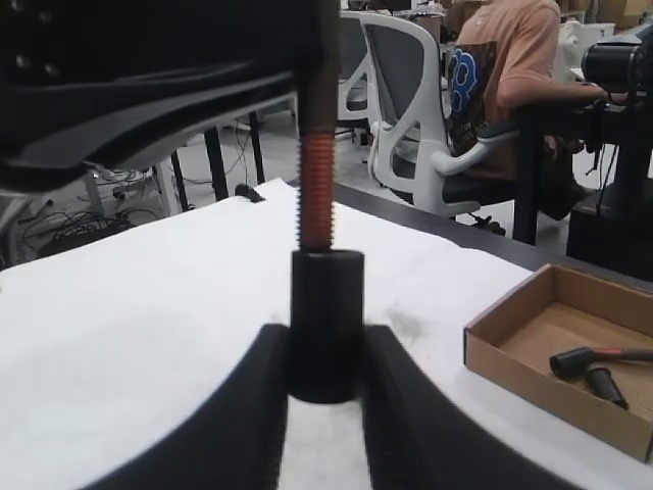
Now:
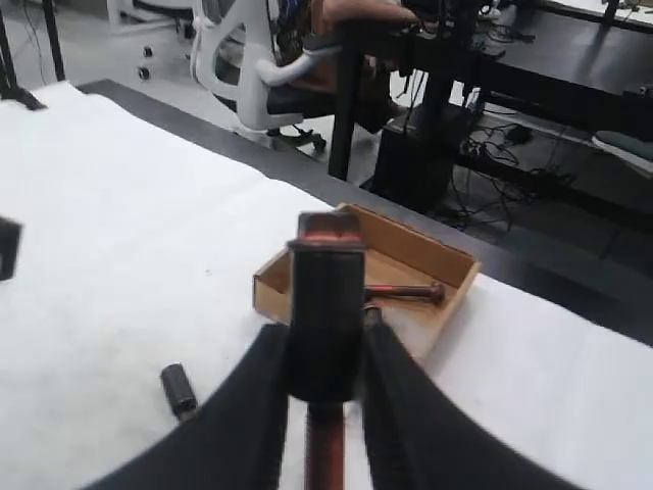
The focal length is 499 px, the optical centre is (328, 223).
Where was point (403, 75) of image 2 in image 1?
[591, 150]
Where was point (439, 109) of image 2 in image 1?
[637, 185]
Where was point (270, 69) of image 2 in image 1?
[445, 160]
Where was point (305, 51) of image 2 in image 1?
[480, 140]
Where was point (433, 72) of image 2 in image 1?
[625, 146]
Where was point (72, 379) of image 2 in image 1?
[302, 416]
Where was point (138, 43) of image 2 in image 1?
hidden
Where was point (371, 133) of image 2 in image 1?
[556, 219]
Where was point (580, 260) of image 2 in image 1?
out of view
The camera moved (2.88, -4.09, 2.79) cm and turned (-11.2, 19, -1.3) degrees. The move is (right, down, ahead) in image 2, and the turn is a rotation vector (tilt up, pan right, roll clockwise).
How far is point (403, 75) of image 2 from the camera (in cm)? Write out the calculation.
Match in image 1: (591, 150)
Lens distortion: small
With the camera's turn undone = (591, 150) rotated by (11.2, -19, 1.3) degrees = (414, 63)
Parallax in y = 63 − 75 = -12 px
Pixels from centre = 63 − 223 = -160 px
Depth = (focal length × move down − pixels from centre × move ahead) ÷ parallax = (499 × (-4.09) − (-160) × 2.79) ÷ (-12) = (-2040.91 − (-446.4)) ÷ (-12) = -1594.51 ÷ (-12) = 132.9 cm
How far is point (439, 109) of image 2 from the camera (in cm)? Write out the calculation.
Match in image 1: (637, 185)
Lens distortion: small
With the camera's turn undone = (637, 185) rotated by (11.2, -19, 1.3) degrees = (448, 100)
Parallax in x = 448 − 439 = 9 px, too small to triangulate
Depth by eye ≈ 191.2 cm
